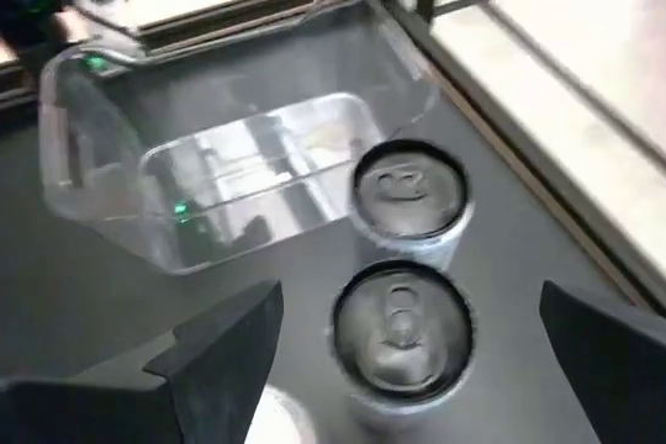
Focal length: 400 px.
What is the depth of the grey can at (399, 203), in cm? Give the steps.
True size ≈ 5.4 cm
Endpoints: (350, 202), (473, 206)
Apparent size = sqrt((473 - 350)^2 + (206 - 202)^2) = 123 px
Depth = focal length * true size / apparent size = 400 * 5.4 / 123 = 17.6 cm
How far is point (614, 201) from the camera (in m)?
1.307
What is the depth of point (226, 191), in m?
0.364
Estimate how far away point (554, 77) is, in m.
1.630
